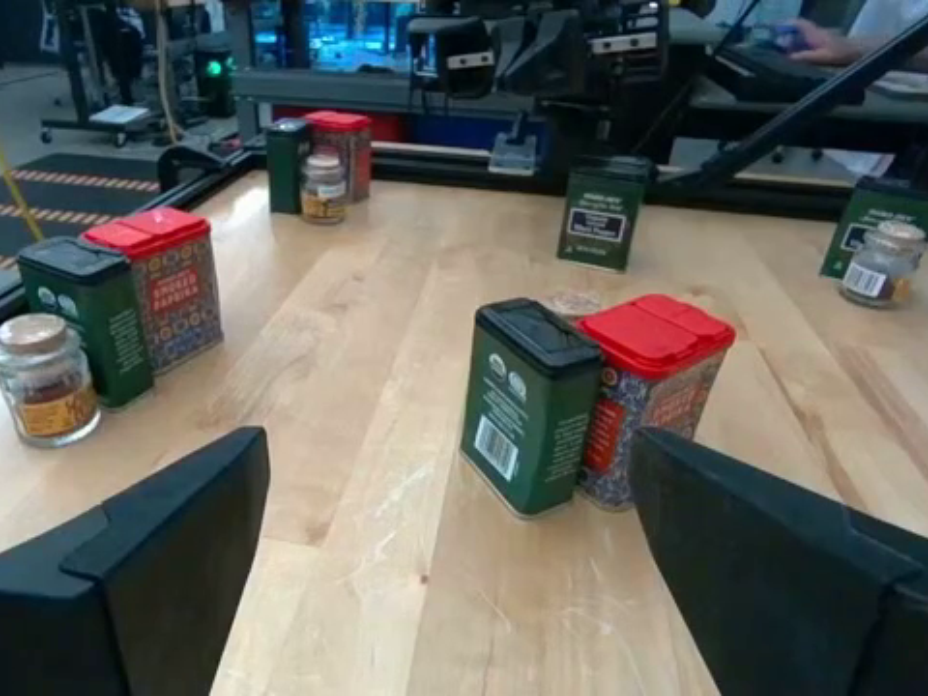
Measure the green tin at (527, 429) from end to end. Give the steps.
Physical size ≈ 9.3 cm
Endpoints: (518, 512), (542, 307)
Apparent size = √((542 − 518)² + (512 − 307)²) = 206 px
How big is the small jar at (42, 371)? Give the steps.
Physical size ≈ 6.6 cm
Endpoints: (24, 316), (66, 443)
Apparent size = √((66 − 24)² + (443 − 316)²) = 134 px
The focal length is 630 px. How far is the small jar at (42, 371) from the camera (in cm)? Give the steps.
Depth = focal length × physical size / apparent size = 630 × 6.6 / 134 = 31.0 cm
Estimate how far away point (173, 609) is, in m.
0.07
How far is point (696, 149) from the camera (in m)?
0.93
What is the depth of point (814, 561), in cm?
6.6
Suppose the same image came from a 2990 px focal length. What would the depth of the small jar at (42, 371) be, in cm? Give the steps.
Depth = focal length × physical size / apparent size = 2990 × 6.6 / 134 = 147.3 cm
